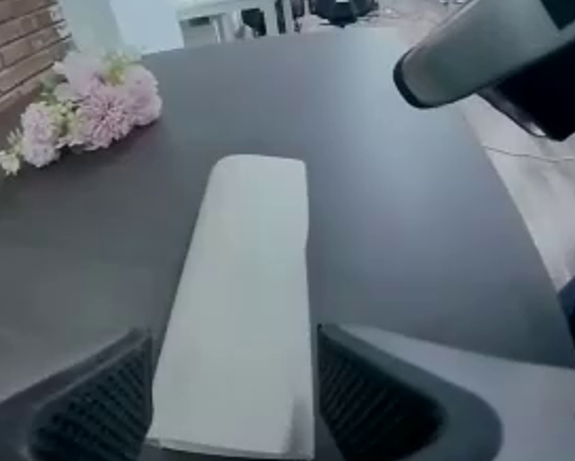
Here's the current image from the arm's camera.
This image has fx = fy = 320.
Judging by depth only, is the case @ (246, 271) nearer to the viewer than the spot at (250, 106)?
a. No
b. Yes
b
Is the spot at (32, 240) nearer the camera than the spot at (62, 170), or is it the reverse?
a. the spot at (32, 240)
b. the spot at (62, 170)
a
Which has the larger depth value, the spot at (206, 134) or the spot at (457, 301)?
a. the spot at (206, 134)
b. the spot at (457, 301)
a
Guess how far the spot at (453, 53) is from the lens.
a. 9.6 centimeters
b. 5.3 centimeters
a
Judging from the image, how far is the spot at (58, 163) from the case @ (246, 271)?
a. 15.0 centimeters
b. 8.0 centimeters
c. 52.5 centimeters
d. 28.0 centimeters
d
